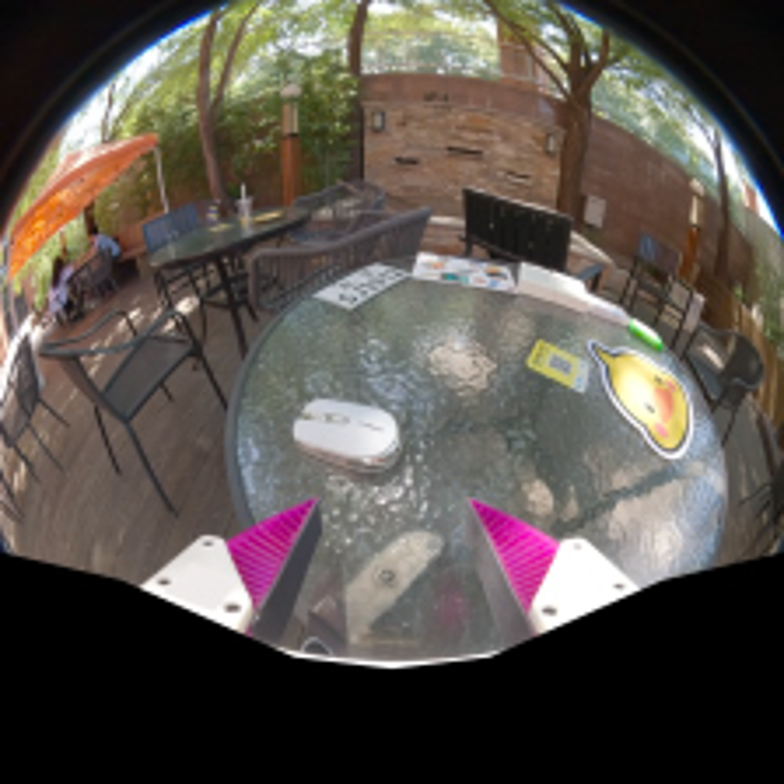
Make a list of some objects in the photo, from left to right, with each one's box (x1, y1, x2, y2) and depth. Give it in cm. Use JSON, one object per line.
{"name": "black metal chair", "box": [248, 206, 430, 312], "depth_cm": 75.7}
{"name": "black metal chair", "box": [290, 182, 385, 245], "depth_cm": 203.9}
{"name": "white computer mouse", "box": [294, 399, 399, 472], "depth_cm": 26.2}
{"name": "black metal chair", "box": [462, 189, 606, 290], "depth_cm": 97.7}
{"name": "yellow card", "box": [528, 340, 588, 392], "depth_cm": 38.8}
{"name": "white box", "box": [584, 196, 606, 228], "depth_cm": 299.0}
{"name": "green marker", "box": [626, 318, 665, 350], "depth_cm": 46.0}

